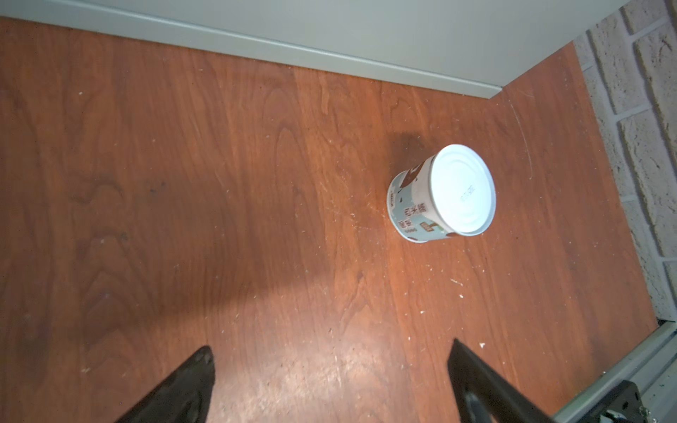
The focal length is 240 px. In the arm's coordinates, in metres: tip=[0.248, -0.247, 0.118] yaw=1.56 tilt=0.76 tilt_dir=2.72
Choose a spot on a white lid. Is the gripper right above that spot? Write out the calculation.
White lid: pixel (462, 182)
Going straight down, the gripper lands at: (282, 317)
Offset right in the image ≈ 0.140 m
Offset up in the image ≈ 0.104 m
Image right, in the arm's axes = (cos(yaw), sin(yaw)) = (cos(1.56), sin(1.56)) = (0.011, 1.000)
Image up, in the arm's axes = (-sin(yaw), cos(yaw)) = (-1.000, 0.011)
Move = offset right × image right + offset up × image up = 0.140 × (0.011, 1.000) + 0.104 × (-1.000, 0.011) = (-0.102, 0.141) m
Goal = tip + move = (0.248, -0.247) + (-0.102, 0.141) = (0.146, -0.106) m
Length of the move = √((-0.102)² + 0.141²) = 0.174 m
Lined up (within 0.02 m)? 0.174 ≥ 0.02, so no
